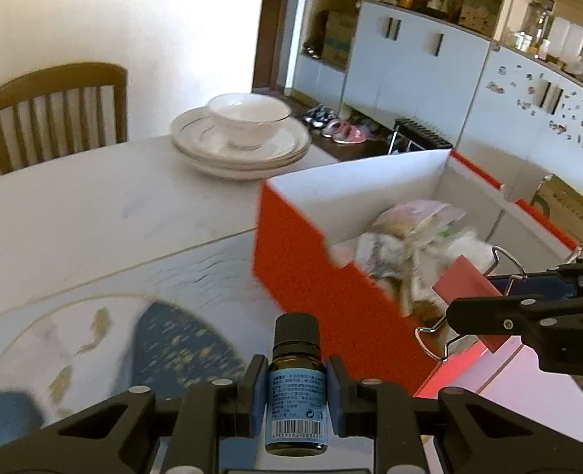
the spot at (536, 363) distance from viewpoint: 12.8 in
the spot at (37, 364) vs the spot at (170, 243) closest: the spot at (37, 364)
the spot at (299, 448) distance from viewpoint: 4.1 in
distance from camera to the spot at (567, 46): 55.3 in
the spot at (200, 238) vs the spot at (294, 37) nearer camera: the spot at (200, 238)
